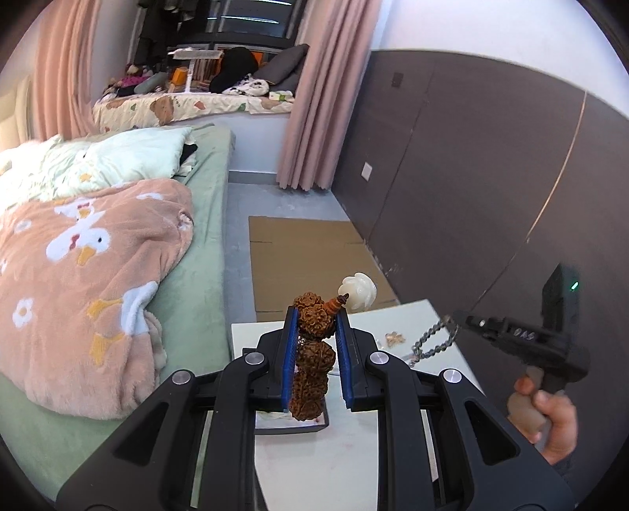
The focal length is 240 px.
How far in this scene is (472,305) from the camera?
0.748 meters

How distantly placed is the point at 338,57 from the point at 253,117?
699mm

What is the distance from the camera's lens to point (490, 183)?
2.192ft

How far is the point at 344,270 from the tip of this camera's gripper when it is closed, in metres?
1.132

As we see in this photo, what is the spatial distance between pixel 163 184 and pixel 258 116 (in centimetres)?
117.1

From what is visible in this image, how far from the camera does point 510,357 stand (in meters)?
0.557

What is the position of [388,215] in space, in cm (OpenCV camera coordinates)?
(40.0, -19.7, 125.6)

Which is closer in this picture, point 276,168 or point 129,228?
point 129,228

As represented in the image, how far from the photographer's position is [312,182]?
173.7 cm

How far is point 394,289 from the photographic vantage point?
1.205 meters

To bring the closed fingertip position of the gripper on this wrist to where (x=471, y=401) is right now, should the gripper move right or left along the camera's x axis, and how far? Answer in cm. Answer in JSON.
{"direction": "right", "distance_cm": 4.6}

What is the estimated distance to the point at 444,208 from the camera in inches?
35.12

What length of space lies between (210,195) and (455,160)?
0.921m

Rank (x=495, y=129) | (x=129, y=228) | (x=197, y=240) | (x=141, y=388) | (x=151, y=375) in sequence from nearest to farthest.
(x=141, y=388)
(x=151, y=375)
(x=129, y=228)
(x=197, y=240)
(x=495, y=129)

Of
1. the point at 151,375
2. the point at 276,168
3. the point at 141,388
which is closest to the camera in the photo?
the point at 141,388

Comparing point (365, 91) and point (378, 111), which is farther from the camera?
point (365, 91)

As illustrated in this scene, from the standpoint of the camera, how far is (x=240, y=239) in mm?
1254

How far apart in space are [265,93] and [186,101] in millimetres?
572

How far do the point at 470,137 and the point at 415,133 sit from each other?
34.2 cm

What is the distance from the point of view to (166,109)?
1.183 metres

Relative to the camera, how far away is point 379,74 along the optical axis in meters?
1.210

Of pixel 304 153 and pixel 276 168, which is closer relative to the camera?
pixel 304 153

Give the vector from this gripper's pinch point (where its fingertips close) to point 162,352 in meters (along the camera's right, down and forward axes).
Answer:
(-0.237, 0.123, 0.170)

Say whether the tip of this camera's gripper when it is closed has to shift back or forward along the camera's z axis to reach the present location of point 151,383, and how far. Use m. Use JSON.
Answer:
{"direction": "forward", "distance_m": 0.113}

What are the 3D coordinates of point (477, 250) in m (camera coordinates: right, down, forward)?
(0.593, -0.004, 0.739)

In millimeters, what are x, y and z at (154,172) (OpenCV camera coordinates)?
(-492, -244, 594)

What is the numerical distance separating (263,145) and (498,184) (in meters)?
1.487
